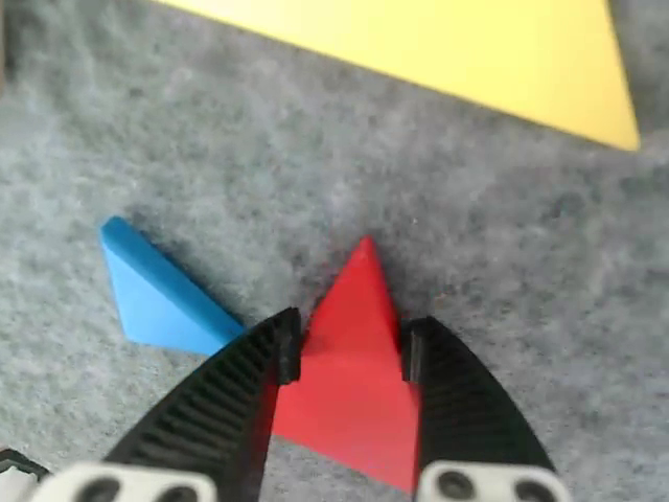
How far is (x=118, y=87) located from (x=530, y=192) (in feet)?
0.282

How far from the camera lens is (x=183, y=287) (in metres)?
0.118

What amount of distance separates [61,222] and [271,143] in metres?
0.060

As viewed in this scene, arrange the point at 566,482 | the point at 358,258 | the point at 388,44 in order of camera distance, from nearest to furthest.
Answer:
the point at 388,44
the point at 358,258
the point at 566,482

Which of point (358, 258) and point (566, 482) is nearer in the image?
point (358, 258)

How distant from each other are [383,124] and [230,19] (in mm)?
34

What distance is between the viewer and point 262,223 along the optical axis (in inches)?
4.32

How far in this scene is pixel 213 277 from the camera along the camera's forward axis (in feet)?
0.398

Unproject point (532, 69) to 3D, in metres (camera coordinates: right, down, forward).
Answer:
(0.035, -0.030, 0.082)

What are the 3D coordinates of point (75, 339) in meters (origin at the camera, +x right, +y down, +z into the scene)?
(-0.076, 0.028, 0.142)

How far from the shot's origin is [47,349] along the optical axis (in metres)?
0.147

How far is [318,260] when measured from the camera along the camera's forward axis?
113 mm

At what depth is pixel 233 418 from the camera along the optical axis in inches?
3.52

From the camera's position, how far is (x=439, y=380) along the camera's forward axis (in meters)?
0.098

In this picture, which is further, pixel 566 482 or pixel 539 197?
pixel 566 482

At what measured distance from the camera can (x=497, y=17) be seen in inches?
3.09

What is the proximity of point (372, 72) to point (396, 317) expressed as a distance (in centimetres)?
5.8
